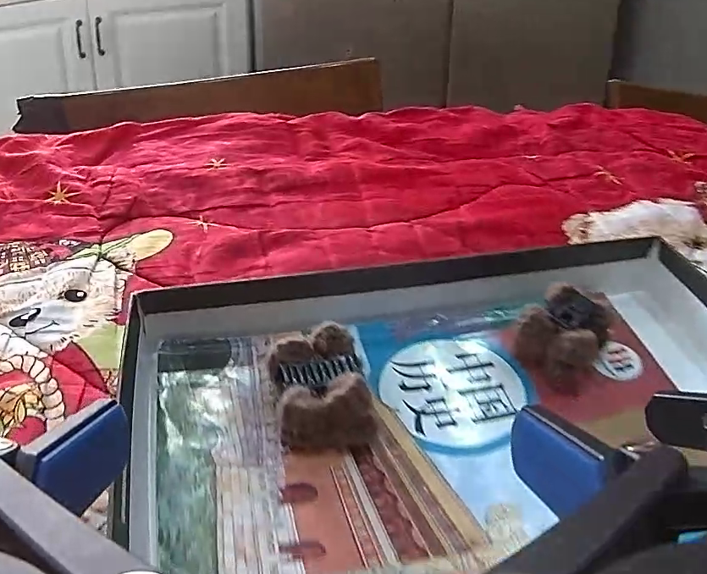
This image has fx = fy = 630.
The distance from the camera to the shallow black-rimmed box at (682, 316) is 34.8 cm.
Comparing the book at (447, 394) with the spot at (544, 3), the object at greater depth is the spot at (544, 3).
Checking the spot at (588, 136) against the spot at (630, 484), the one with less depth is the spot at (630, 484).
